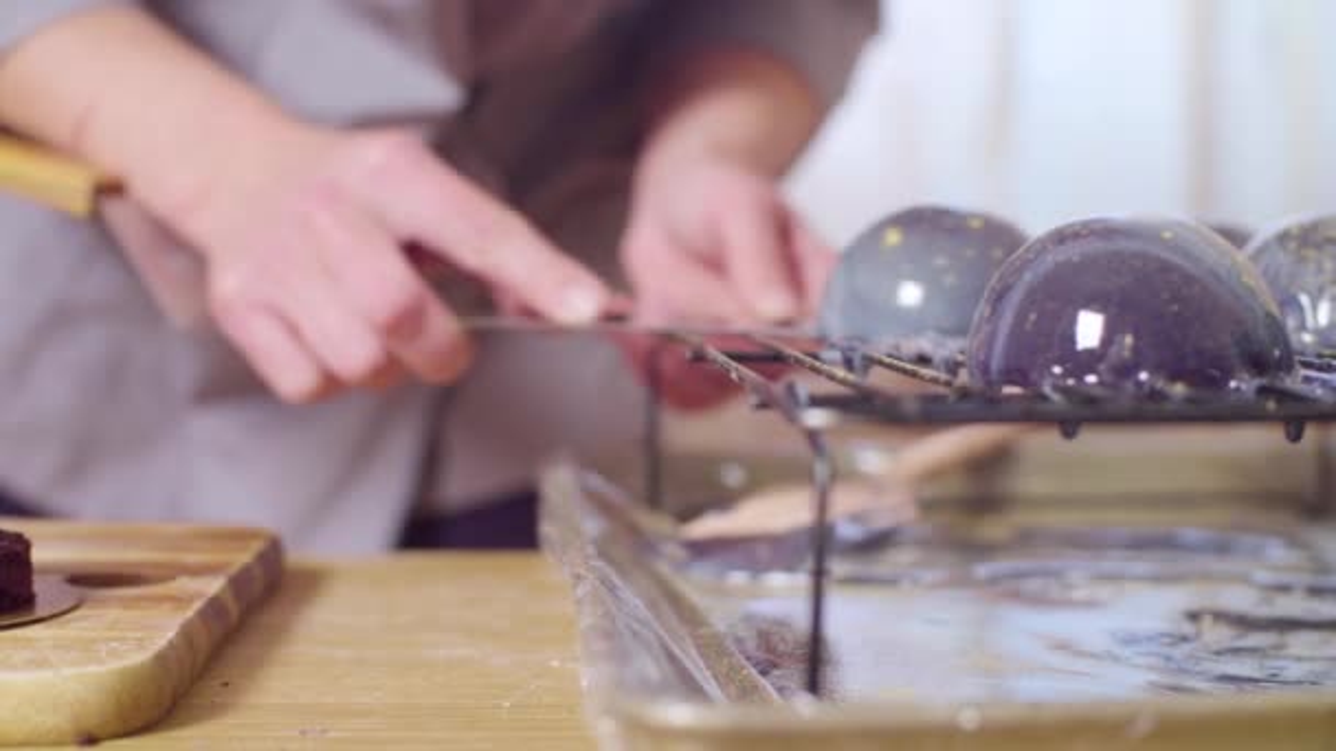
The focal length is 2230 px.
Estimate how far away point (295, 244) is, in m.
0.765
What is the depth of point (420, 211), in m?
0.754
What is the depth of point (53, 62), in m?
0.791
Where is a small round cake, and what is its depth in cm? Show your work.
Location: (1128, 312)
Edge pixels: (978, 312), (1279, 312)
Size in pixels = 1279 - 978 = 301 px
True size ≈ 7.2 cm
Distance from the camera = focal length × true size / size in pixels = 2230 × 7.2 / 301 = 53.3 cm
